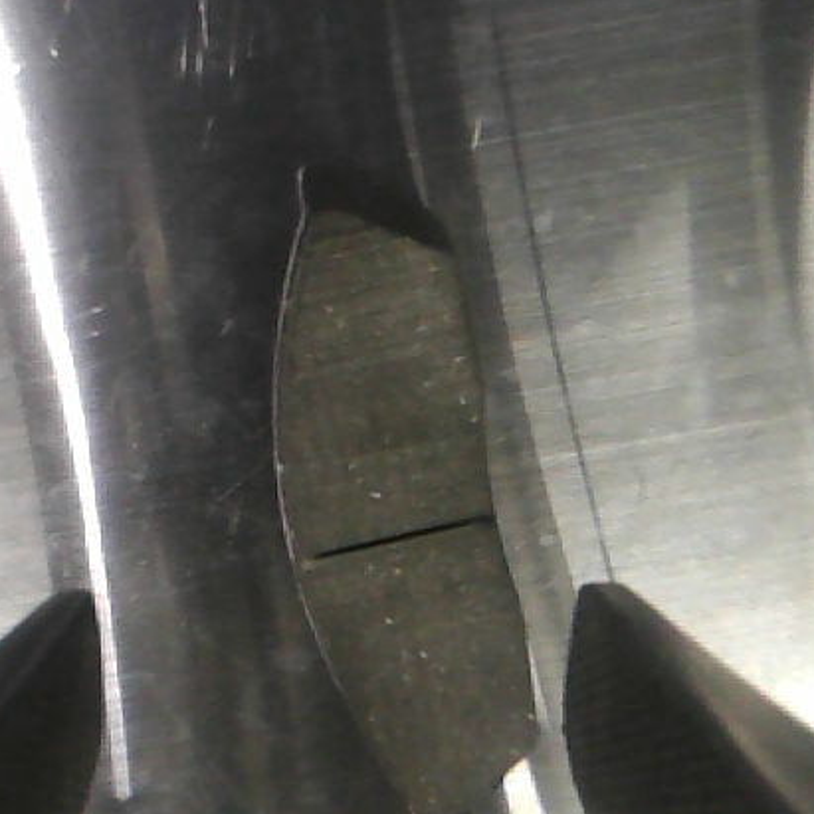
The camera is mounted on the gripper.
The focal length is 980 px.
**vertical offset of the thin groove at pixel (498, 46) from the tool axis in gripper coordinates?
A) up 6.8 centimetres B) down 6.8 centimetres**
A

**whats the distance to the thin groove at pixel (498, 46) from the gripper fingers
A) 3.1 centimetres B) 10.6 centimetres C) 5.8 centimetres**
B

